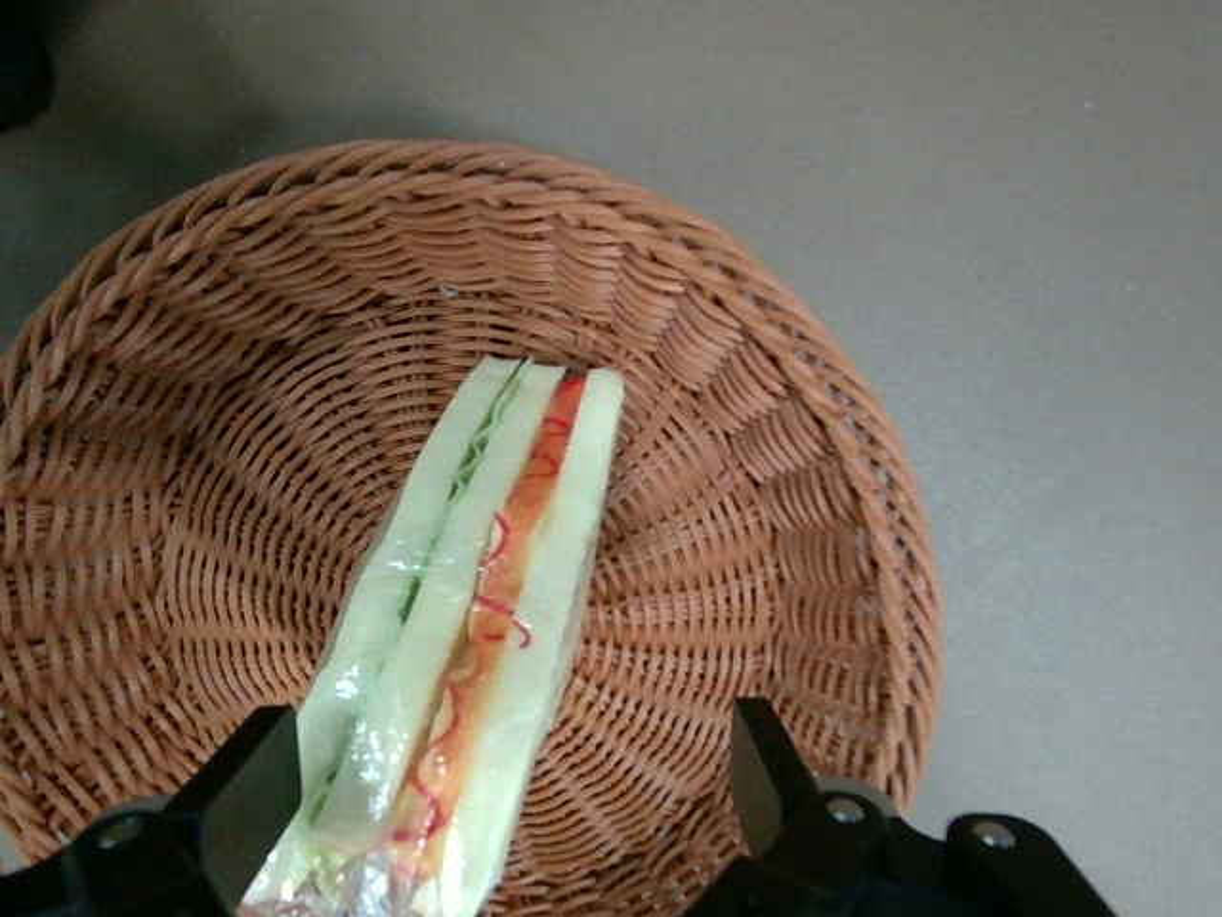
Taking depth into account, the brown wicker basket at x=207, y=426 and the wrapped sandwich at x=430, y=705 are 144 millimetres apart.
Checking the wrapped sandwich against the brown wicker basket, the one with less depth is the wrapped sandwich.
